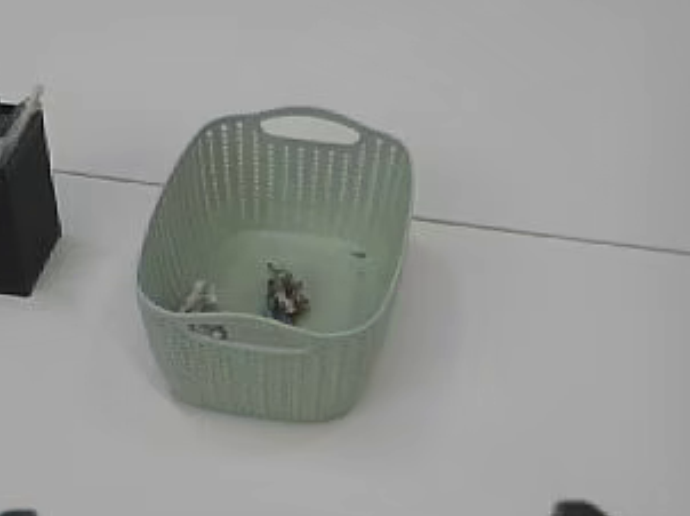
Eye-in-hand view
Input: In this image, is point [250, 69] over 2000 mm away from the camera?
Output: no
Input: what depth is point [679, 482] at
Output: about 666 mm
Input: How far off is point [624, 332] from whoever took this picture?
Output: about 761 mm
Input: What distance separates point [227, 494] from the camera?
Output: about 642 mm
Input: Along the camera's depth axis, how much farther is point [487, 5] than point [645, 234]?
Output: about 250 mm
